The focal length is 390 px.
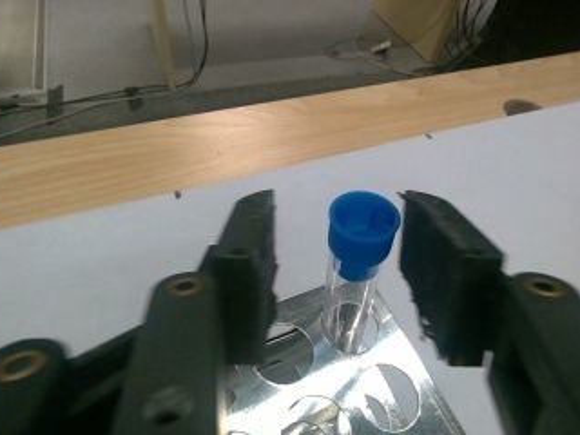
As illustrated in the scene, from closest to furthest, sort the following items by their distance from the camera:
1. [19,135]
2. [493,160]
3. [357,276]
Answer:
[357,276], [493,160], [19,135]

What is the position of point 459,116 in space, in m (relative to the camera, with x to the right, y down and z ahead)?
(0.163, -0.097, 0.373)

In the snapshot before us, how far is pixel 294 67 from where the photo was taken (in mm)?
1654

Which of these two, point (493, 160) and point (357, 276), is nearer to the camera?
point (357, 276)

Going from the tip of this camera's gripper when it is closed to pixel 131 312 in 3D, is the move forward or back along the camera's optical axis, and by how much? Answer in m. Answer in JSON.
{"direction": "forward", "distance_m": 0.087}

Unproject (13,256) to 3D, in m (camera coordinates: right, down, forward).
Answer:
(-0.149, 0.021, 0.214)

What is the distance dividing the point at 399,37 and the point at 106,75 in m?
1.364

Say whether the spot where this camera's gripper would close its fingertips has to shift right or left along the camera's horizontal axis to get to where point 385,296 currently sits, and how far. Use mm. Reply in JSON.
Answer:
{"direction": "right", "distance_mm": 41}

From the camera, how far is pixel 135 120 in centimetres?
135.1

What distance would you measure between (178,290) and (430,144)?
0.920 ft

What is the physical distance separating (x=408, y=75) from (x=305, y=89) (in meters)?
0.490

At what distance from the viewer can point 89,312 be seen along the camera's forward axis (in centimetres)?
19.7

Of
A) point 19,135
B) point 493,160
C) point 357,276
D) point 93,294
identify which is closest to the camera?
point 357,276

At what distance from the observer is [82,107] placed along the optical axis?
137.0 cm

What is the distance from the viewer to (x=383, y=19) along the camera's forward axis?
201.2 cm

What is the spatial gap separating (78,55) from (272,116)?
1.598 meters

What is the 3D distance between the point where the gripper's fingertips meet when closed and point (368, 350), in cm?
4.2

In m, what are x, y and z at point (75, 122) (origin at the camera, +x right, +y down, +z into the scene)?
(-0.713, -0.316, 1.317)

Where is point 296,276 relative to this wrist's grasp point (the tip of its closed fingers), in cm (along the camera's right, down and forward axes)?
(-0.9, 3.1, 10.9)

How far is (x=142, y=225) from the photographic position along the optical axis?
23.4 centimetres

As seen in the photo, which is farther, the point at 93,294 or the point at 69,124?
the point at 69,124

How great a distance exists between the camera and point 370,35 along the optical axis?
75.33 inches

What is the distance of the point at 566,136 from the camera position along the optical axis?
1.093ft

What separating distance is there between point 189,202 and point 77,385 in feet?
0.631

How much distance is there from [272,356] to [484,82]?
0.416m

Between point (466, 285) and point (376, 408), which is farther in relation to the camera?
point (376, 408)

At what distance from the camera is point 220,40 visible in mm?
1751
